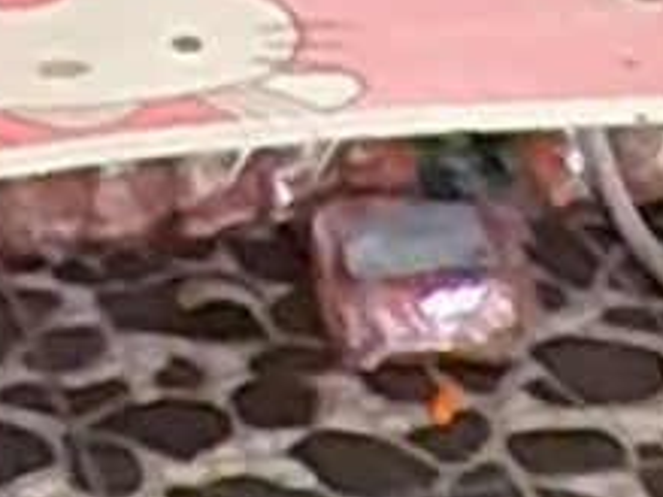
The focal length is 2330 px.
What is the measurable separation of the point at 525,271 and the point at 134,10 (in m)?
0.311

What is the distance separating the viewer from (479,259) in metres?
1.410

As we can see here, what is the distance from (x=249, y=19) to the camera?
1.262 m

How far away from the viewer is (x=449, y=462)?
1306 millimetres

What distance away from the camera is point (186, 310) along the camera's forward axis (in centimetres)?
144.9

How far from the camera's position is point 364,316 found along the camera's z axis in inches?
54.45

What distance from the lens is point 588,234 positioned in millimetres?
1529

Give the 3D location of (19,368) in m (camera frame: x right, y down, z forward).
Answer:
(-0.189, 0.073, 1.406)

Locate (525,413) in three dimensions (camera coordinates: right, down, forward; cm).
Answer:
(11.2, 9.5, 135.8)

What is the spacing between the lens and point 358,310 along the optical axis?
138.7cm

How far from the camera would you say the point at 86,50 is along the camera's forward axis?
3.972 feet

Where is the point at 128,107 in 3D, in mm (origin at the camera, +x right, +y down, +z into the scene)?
(-103, -72, 1182)

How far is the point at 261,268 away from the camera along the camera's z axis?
1.475 meters
